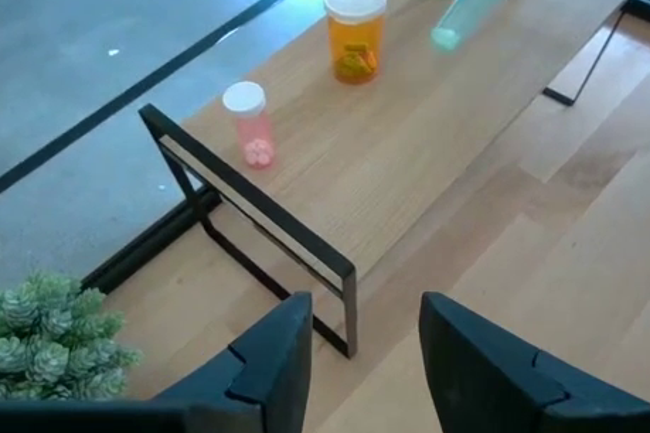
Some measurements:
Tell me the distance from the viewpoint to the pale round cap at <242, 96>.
28.8 cm

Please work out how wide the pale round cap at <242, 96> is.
2.7 cm

